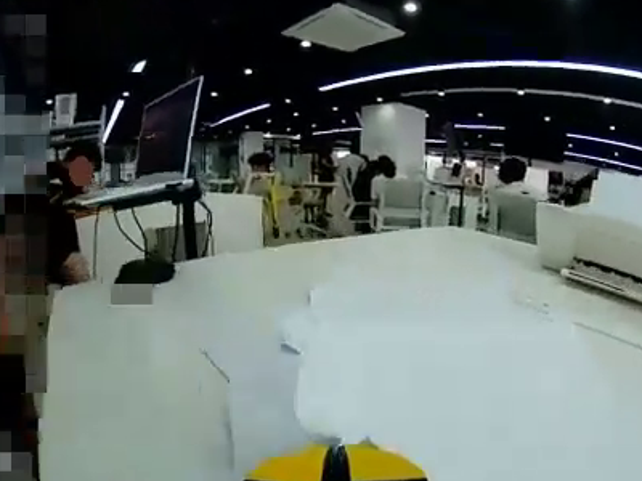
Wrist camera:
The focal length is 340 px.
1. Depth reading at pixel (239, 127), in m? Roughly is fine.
Roughly 5.36 metres.
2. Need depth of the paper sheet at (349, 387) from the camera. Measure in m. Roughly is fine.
Roughly 0.24 metres.
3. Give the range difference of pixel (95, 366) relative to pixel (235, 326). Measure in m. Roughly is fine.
Roughly -0.09 metres.
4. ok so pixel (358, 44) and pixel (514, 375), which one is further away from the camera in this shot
Pixel (358, 44).
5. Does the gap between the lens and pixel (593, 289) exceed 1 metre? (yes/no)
No.
